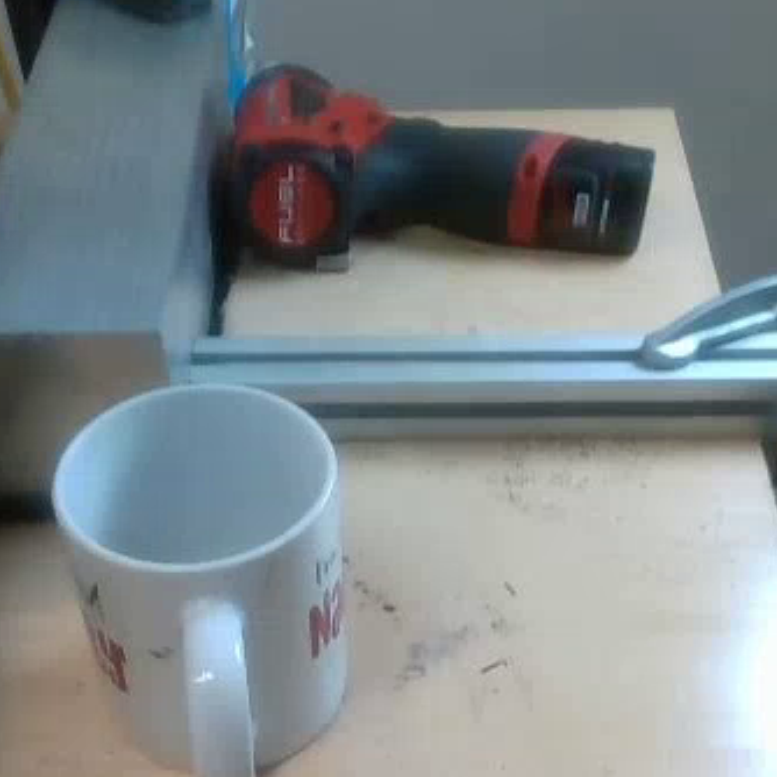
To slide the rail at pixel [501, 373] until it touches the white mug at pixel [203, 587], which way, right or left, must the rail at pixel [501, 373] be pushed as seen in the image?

Left.

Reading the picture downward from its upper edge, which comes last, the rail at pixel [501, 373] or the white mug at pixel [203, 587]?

The white mug.

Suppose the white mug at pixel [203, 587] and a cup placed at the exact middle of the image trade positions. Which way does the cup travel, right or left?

Left.

